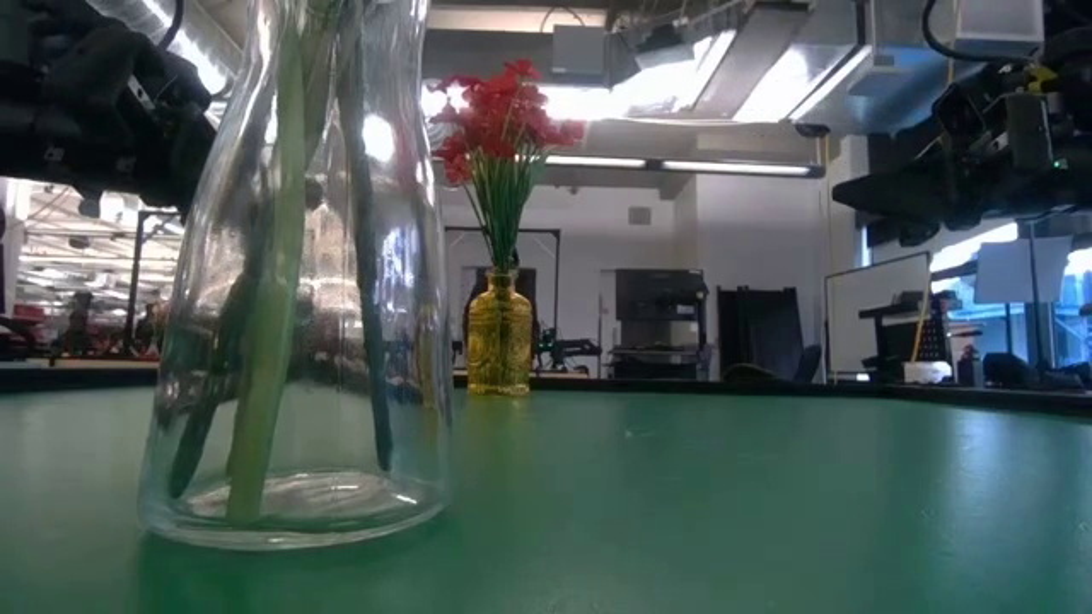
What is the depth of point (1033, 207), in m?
0.403
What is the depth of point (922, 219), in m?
0.434
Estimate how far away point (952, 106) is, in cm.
43.4
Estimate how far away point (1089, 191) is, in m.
0.390
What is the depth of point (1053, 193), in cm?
39.3
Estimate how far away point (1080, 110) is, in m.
0.408
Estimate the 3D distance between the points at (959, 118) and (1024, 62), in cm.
5.3
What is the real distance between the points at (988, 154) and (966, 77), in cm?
8.1
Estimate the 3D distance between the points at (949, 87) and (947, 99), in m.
0.013
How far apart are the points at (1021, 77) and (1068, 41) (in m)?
0.065
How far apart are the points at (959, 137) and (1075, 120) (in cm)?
7.0
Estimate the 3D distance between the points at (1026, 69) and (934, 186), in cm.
9.2
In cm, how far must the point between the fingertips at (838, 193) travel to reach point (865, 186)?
1.9
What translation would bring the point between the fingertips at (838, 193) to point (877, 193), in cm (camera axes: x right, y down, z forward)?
2.1, 0.4, -1.7
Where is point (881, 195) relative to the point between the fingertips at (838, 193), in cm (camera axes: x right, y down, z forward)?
2.3, 0.5, -1.9
